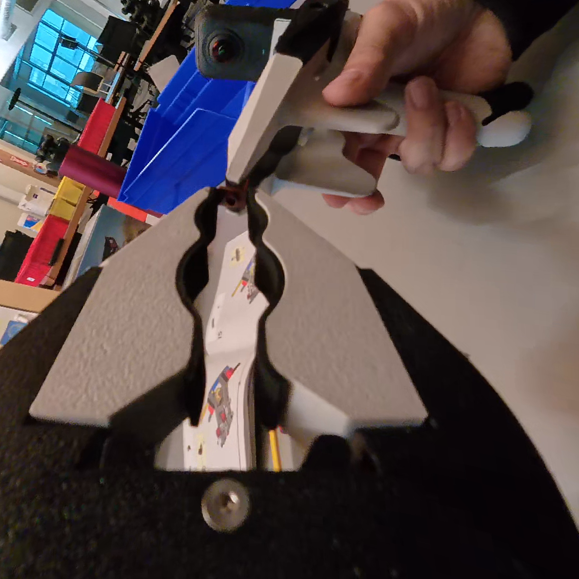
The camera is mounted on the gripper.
Could you estimate how far the grey table @ <521, 299> is from the camera?
Answer:
Depth: 208 mm.
does the open instruction booklet @ <228, 375> sit further than 600 mm away from the lens
Reply YES or NO.
Answer:
NO
In this image, which is closer: the point at <164, 150> or the point at <289, 395>?
Answer:
The closer one is the point at <289, 395>.
depth check: the point at <125, 211> beyond the point at <525, 361>? Reply YES or NO.
Answer:
YES
The point at <426, 84> is how far from the camera?
Answer:
The point at <426, 84> sits about 180 mm away.
How far away does the point at <502, 297> sit from the point where this was shot?
Answer:
The camera is 214 mm from the point at <502, 297>.
